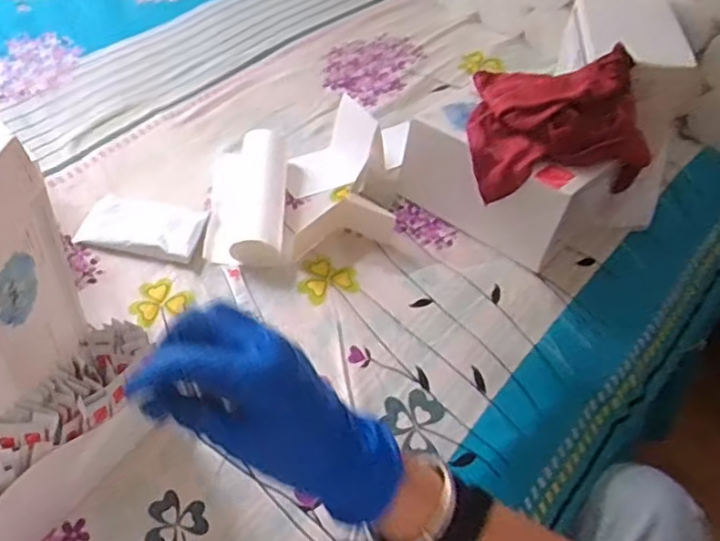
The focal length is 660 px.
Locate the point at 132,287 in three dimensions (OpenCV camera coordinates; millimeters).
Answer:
(-229, 17, 645)

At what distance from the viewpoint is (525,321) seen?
2.183ft

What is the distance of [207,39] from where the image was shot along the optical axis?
3.288 ft

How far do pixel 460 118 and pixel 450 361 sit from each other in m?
0.27

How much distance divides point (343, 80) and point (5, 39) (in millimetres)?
500

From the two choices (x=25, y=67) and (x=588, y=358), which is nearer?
(x=588, y=358)

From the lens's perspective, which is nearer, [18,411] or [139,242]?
[18,411]

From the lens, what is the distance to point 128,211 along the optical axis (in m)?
0.71

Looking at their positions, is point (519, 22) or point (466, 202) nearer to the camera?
point (466, 202)

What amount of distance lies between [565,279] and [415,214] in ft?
0.57

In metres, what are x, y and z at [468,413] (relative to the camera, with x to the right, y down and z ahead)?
(0.094, 0.126, 0.593)

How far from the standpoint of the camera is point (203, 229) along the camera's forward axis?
698mm

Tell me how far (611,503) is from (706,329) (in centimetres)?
69.3

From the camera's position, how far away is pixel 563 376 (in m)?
0.64

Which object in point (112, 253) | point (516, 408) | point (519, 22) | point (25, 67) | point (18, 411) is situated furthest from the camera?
point (519, 22)

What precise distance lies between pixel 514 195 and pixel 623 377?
8.13 inches

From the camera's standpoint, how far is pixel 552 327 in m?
0.67

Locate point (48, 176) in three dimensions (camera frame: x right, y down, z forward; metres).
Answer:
(-0.366, -0.111, 0.747)

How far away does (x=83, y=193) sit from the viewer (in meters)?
0.73

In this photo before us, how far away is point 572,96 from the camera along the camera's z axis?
639mm

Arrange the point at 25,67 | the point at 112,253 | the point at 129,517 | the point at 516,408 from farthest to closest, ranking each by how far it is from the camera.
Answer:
the point at 25,67 > the point at 112,253 > the point at 516,408 > the point at 129,517

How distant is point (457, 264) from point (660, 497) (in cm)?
28.2

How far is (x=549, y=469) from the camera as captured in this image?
1.979 feet
